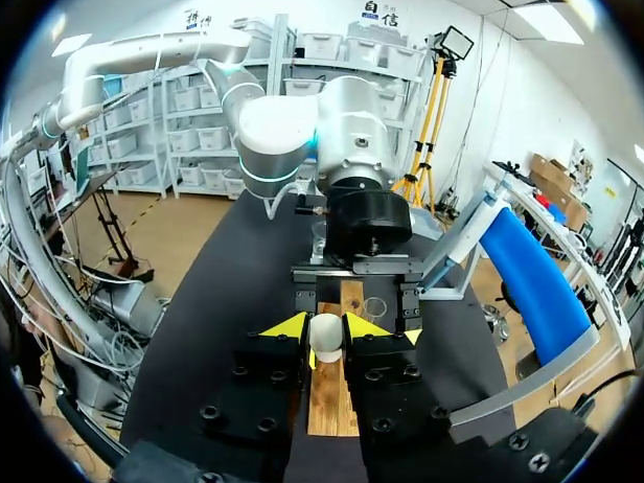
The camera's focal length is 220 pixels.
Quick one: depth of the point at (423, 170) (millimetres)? 1820
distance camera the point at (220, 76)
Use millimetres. 383
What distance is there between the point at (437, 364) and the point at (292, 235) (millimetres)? 453
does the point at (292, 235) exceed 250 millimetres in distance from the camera yes
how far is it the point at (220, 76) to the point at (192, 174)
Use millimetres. 1960
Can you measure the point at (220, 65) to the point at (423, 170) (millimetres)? 1894
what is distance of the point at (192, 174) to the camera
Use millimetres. 1965
